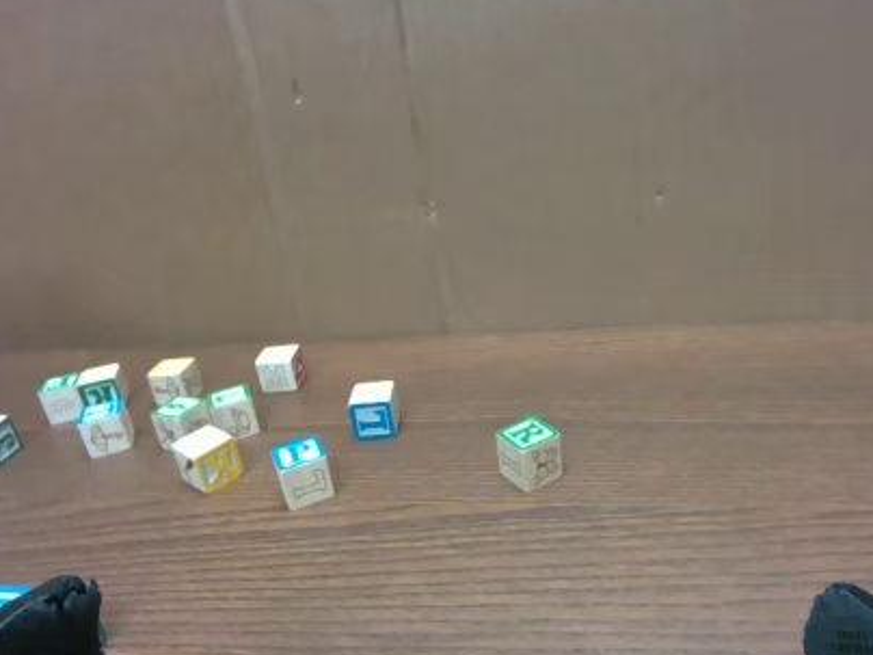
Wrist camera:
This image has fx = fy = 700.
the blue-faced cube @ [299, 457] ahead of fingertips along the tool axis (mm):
297
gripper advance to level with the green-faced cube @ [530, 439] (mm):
291
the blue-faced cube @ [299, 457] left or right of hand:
left
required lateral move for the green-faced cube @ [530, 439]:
right
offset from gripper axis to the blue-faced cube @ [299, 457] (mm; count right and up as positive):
[-110, -163]
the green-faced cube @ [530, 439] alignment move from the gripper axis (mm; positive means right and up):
[32, -146]
